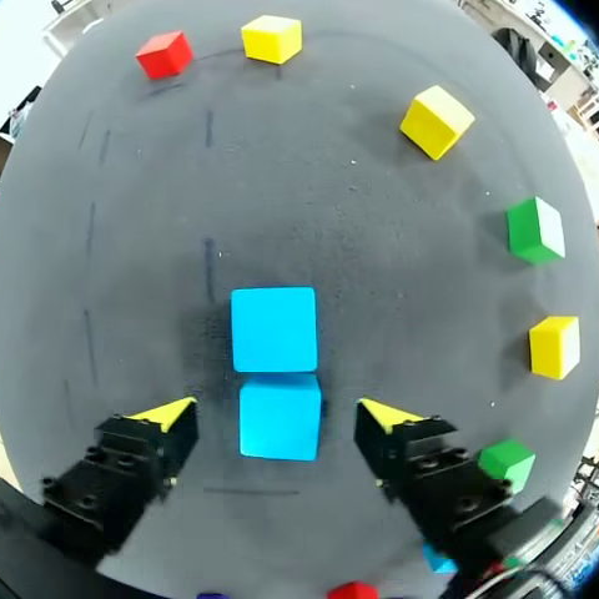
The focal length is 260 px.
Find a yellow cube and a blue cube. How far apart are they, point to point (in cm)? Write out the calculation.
Yellow cube: pixel (436, 121), depth ≈ 9.2 cm
Blue cube: pixel (276, 340), depth ≈ 9.1 cm
Offset in the image plane ≈ 13.5 cm
Depth offset = 9.2 − 9.1 = 0.1 cm
Total distance = √(offset in the image plane² + depth offset²) = √(13.5² + 0.1²) = 13.5 cm
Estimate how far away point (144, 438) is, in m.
0.064
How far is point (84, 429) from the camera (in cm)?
12.8
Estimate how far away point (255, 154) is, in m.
0.125
